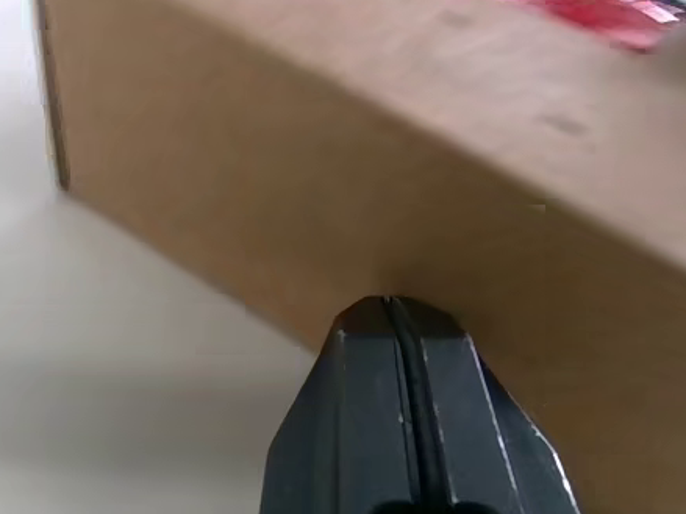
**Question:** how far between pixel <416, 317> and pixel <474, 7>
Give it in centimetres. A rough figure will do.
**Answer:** 7 centimetres

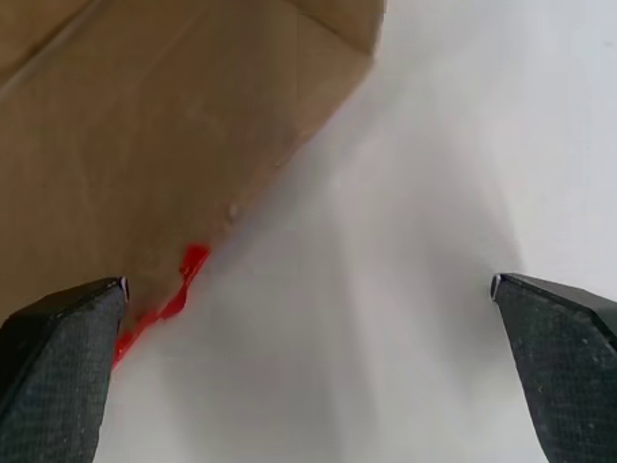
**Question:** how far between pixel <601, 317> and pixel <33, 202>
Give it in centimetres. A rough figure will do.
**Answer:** 12 centimetres

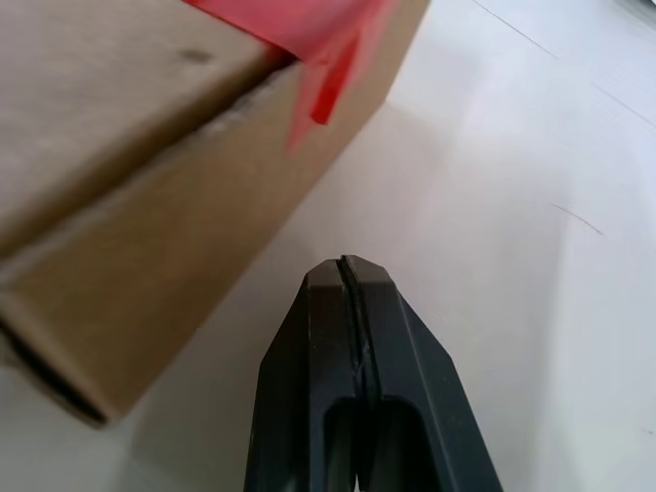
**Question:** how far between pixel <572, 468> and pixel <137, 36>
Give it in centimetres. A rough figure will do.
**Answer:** 13 centimetres

